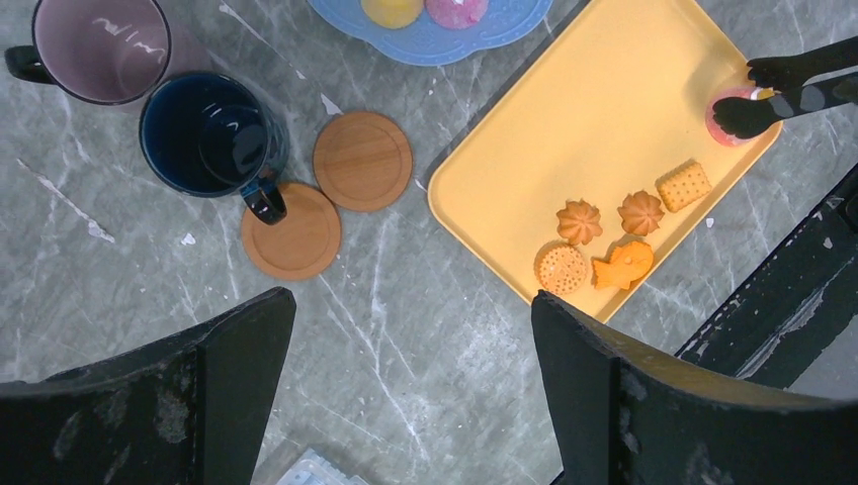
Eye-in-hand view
If the dark-blue mug near (212, 133) were knocked straight sideways toward the farther of the photo's left and right edges, which edge would it head for, right or left?
a: right b: left
a: right
Is there more horizontal room between the dark-blue mug near (212, 133) and the right edge of the photo than between it and the left edge?
a: no b: yes
b: yes
In top-left-origin pixel coordinates, would checking whether the y of the dark-blue mug near (212, 133) exceeds the y of the mauve mug near (108, 47) return true?
a: no b: yes
b: yes
Zoomed in at the top of this image and scrolling down, which of the mauve mug near (108, 47) or the dark-blue mug near (212, 133) comes into view first?
a: the mauve mug b: the dark-blue mug
a: the mauve mug
